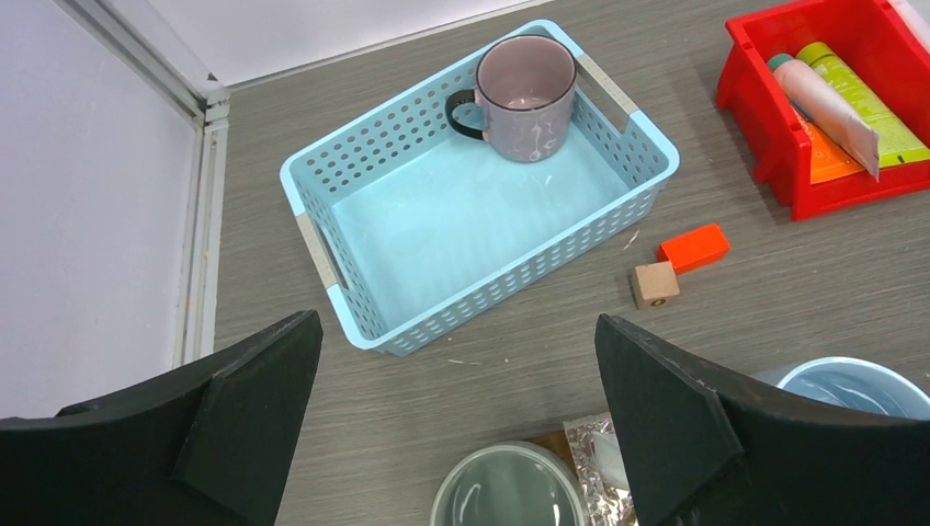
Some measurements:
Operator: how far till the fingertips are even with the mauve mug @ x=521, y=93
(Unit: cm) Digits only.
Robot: 35.4
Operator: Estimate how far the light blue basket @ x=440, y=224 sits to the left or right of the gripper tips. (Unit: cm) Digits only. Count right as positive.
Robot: -2.0
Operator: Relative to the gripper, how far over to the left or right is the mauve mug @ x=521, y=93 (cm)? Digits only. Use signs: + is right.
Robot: 6.1
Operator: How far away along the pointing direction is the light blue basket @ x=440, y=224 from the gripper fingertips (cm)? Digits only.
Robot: 25.7
